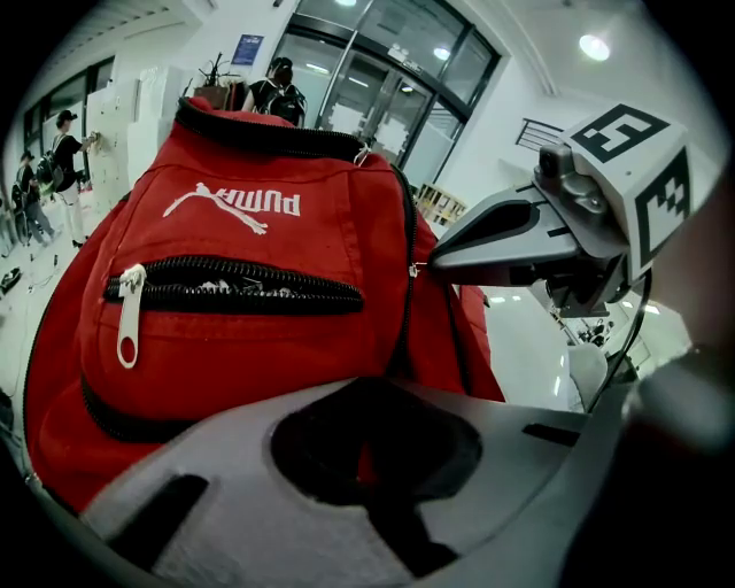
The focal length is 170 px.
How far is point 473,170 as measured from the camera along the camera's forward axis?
113.75 inches

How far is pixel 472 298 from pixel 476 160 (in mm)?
4233

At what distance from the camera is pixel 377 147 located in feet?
8.015

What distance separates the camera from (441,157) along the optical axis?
113.57 inches

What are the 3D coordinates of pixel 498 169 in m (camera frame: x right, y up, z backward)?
(3.108, 2.913, -2.974)

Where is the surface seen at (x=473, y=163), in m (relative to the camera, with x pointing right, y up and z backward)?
(2.211, 2.683, -2.763)

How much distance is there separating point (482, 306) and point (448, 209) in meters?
2.432

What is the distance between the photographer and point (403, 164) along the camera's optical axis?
280.3cm

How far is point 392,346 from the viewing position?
11.2cm

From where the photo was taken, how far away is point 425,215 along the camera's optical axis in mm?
2260

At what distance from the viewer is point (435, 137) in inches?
100.00

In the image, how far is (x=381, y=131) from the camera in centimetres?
225.7

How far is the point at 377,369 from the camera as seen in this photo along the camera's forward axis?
0.109 m

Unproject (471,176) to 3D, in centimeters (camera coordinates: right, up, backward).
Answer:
(224.4, 251.0, -298.2)
